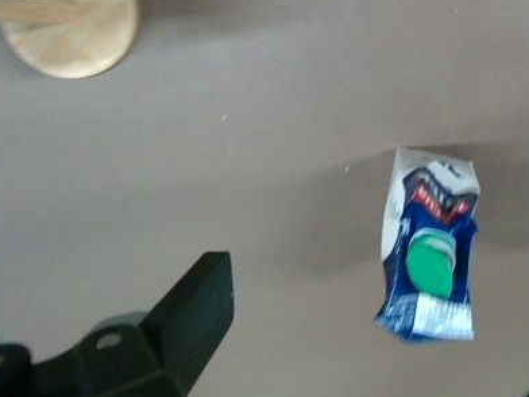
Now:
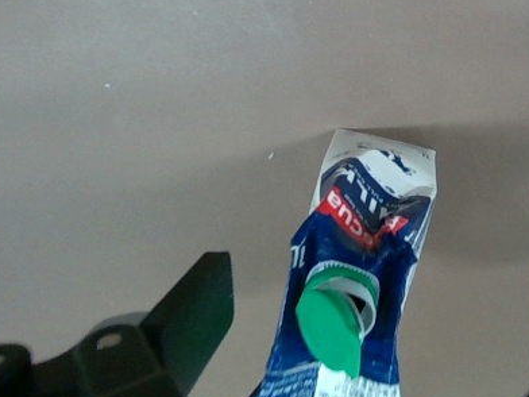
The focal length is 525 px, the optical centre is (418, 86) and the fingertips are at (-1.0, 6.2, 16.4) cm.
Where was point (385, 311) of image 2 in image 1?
[459, 261]
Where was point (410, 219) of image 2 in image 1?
[470, 205]
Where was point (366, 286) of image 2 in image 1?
[449, 243]
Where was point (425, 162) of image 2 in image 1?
[469, 170]
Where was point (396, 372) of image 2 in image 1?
[468, 298]
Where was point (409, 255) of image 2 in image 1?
[473, 227]
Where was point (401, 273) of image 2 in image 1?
[469, 237]
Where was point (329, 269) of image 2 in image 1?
[426, 233]
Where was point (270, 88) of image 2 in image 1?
[347, 117]
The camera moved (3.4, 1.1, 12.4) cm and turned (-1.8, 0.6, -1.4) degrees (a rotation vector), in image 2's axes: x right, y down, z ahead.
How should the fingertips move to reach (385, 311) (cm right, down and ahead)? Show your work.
In image 1: (459, 261)
Lens distortion: small
With the camera's turn undone = (459, 261) rotated by (1.8, -0.6, 1.4) degrees = (449, 244)
Parallax in y = 244 - 311 = -67 px
Pixels from centre = 244 - 86 = 158 px
Depth = (focal length × move down - pixels from centre × move ahead) / parallax = (525 × 1.1 - 158 × 12.4) / (-67) = (577.5 - 1959.2) / (-67) = -1381.7 / (-67) = 20.6 cm
Right of the camera = (x - centre x) × depth / focal length = (385 - 418) × 20.6 / 525 = -1.3 cm
Down from the camera = (y - centre y) × depth / focal length = (311 - 86) × 20.6 / 525 = 8.8 cm
From the fingertips = (right, down, depth) - fingertips = (-1.3, 8.8, 20.6) - (-1.0, 6.2, 16.4) = (-0.3, 2.6, 4.2) cm
Between the fingers? no
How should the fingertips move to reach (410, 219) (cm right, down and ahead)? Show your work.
In image 1: (470, 205)
Lens distortion: small
With the camera's turn undone = (470, 205) rotated by (1.8, -0.6, 1.4) degrees = (461, 189)
Parallax in x = 461 - 410 = 51 px
Pixels from centre = 461 - 418 = 43 px
Depth = (focal length × move right - pixels from centre × move ahead) / parallax = (525 × 3.4 - 43 × 12.4) / 51 = (1785 - 533.2) / 51 = 1251.8 / 51 = 24.5 cm
Right of the camera = (x - centre x) × depth / focal length = (410 - 418) × 24.5 / 525 = -0.4 cm
Down from the camera = (y - centre y) × depth / focal length = (219 - 86) × 24.5 / 525 = 6.2 cm
From the fingertips = (right, down, depth) - fingertips = (-0.4, 6.2, 24.5) - (-1.0, 6.2, 16.4) = (0.6, 0.0, 8.1) cm
Between the fingers? no
